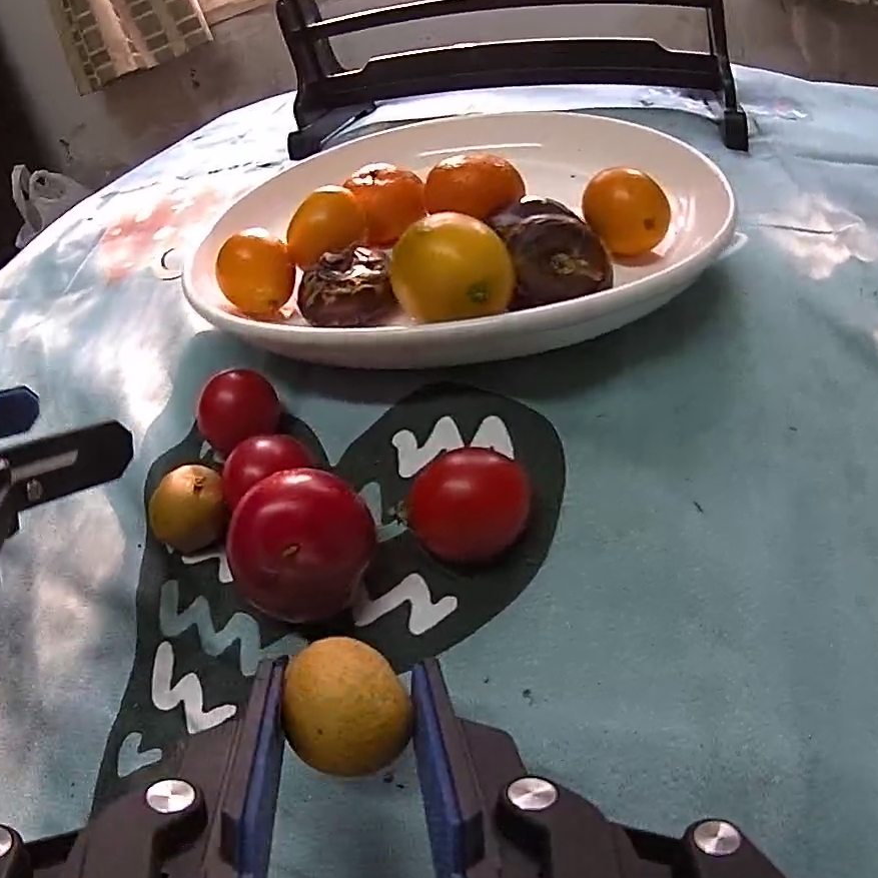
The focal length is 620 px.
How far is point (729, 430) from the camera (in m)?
0.166
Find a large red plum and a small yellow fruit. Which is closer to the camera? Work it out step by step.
Large red plum: pixel (300, 544), depth ~ 14.7 cm
Small yellow fruit: pixel (186, 506), depth ~ 18.2 cm
Comparison: 14.7 < 18.2
Answer: large red plum
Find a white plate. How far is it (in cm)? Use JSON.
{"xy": [680, 269], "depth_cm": 16.4}
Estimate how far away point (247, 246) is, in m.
0.241
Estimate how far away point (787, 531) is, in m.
0.138
